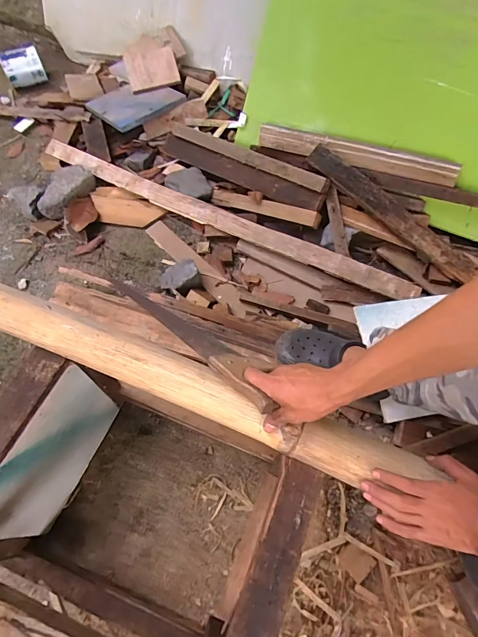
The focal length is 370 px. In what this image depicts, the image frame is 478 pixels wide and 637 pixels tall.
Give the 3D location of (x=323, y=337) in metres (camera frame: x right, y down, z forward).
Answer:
(0.193, 0.043, 0.847)

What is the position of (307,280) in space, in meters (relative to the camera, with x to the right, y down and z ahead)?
(0.191, -0.107, 1.041)

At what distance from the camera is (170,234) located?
3.693 ft

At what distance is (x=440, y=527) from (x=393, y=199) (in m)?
0.817

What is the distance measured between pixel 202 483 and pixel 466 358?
2.225ft

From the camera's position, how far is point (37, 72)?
1.270m

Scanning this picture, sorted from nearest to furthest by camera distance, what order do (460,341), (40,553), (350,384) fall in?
(460,341) < (350,384) < (40,553)

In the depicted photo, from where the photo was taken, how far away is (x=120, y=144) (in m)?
1.219

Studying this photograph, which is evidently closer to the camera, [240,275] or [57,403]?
[57,403]

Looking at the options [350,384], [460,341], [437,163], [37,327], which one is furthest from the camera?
[437,163]

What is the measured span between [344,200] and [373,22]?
452 mm

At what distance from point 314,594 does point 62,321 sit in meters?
0.753

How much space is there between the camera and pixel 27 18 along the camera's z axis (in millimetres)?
1353

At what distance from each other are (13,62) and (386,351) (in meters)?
1.515

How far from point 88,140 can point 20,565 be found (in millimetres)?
1140

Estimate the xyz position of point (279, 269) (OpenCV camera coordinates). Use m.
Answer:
(0.113, -0.140, 1.054)

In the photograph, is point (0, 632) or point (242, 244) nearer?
point (0, 632)

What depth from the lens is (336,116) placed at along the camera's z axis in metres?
1.321

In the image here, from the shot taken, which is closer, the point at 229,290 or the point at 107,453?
the point at 107,453

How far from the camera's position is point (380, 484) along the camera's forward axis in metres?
0.503

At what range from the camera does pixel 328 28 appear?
3.418 feet

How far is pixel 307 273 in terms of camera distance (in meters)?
1.037

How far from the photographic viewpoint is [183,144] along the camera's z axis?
1140 millimetres
